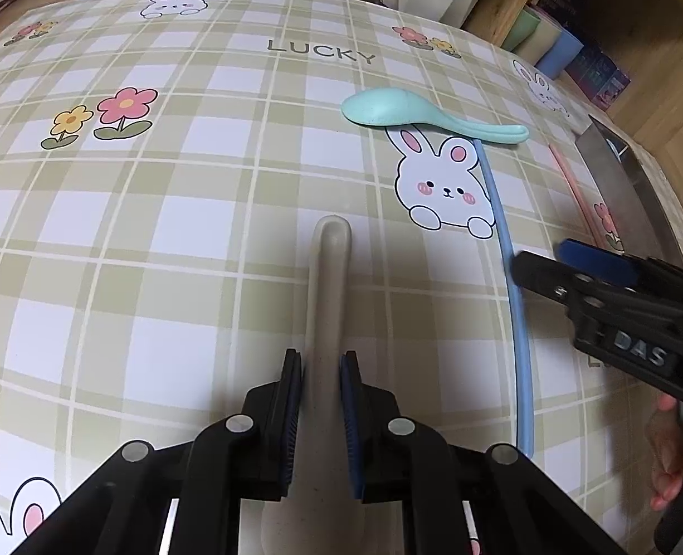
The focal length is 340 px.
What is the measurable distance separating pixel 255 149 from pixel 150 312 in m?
0.103

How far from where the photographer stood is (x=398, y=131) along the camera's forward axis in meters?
0.212

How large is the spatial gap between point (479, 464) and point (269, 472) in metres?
0.046

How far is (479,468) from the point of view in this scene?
0.064 meters

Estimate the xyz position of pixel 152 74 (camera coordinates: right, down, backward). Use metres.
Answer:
(-0.131, -0.144, -0.184)

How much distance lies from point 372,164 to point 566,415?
0.186 metres

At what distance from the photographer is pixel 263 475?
2.41 inches

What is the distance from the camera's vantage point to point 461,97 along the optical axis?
0.861 feet

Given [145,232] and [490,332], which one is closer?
[145,232]

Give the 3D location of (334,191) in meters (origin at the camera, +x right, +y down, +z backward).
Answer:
(-0.003, -0.044, -0.174)

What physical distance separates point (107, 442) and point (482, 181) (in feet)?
0.828

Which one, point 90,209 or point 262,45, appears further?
point 262,45

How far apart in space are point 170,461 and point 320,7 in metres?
0.408

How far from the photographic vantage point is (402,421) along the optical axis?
76 millimetres

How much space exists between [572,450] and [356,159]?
0.213m

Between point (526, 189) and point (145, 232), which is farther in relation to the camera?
point (526, 189)

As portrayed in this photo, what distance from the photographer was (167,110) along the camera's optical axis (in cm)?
17.2

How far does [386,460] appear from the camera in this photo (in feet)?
0.221

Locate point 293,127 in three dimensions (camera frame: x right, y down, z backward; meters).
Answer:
(-0.028, -0.089, -0.188)

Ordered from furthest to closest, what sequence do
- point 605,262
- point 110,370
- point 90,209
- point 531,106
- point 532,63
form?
point 532,63 > point 531,106 > point 605,262 > point 90,209 > point 110,370

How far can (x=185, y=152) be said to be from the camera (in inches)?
6.34

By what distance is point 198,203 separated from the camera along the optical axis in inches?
5.91

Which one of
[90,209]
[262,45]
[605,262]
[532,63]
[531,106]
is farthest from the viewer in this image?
[532,63]
